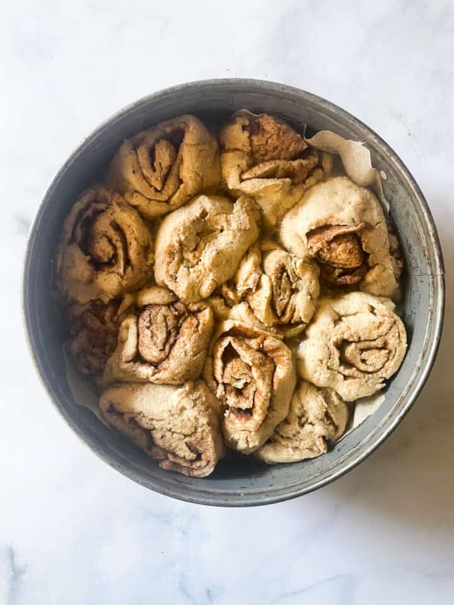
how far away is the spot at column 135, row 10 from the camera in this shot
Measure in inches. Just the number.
22.4
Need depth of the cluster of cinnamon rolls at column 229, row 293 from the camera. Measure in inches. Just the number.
20.1
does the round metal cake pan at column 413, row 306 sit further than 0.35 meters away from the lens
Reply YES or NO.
YES
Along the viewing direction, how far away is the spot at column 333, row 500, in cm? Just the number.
57.0
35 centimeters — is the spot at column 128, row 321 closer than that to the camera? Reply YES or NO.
NO
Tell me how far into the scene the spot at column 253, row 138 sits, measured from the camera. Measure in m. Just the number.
0.509
